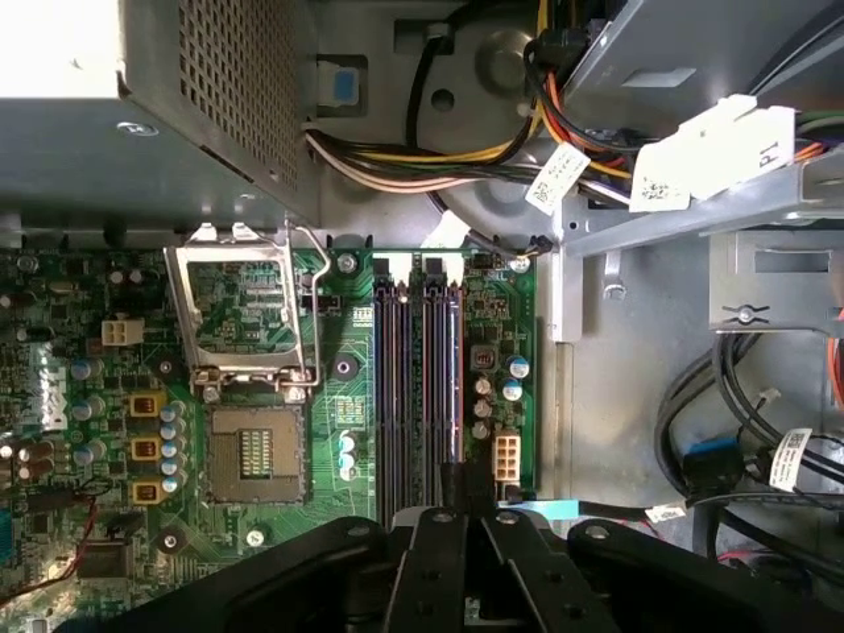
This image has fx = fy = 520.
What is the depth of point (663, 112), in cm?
18.8
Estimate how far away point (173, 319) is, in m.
0.216
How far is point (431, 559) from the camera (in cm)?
9.5
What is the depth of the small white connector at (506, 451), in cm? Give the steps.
Physical size ≈ 2.2 cm
Opposite edges: (506, 431), (506, 484)
Apparent size = 484 - 431 = 53 px
Distance from the camera = focal length · physical size / apparent size = 520 · 2.2 / 53 = 21.6 cm
